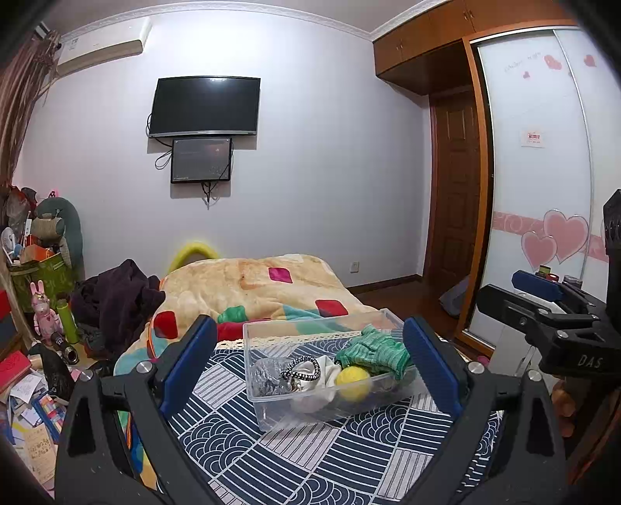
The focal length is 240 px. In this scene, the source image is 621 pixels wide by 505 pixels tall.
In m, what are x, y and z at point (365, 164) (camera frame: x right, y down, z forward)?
(0.442, -0.711, 1.833)

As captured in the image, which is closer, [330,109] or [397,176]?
[330,109]

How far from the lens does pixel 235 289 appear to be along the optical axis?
0.762m

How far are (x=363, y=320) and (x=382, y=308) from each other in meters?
1.552

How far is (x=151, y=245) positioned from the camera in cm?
132.8

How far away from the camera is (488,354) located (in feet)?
3.402

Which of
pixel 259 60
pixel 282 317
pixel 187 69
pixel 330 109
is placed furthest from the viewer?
pixel 330 109

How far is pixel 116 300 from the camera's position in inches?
21.36

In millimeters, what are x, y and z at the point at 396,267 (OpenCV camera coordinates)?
(843, 165, 2254)

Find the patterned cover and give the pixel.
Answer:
(310, 458)

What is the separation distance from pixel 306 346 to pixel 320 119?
5.445 ft

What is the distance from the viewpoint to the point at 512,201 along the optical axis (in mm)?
920

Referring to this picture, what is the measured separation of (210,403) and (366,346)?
0.223m

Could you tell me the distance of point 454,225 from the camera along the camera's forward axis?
6.173 ft

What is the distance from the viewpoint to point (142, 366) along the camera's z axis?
0.068 metres

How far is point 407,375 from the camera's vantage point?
254 mm

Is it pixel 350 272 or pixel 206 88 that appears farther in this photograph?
pixel 350 272

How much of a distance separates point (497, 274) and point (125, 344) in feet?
5.585
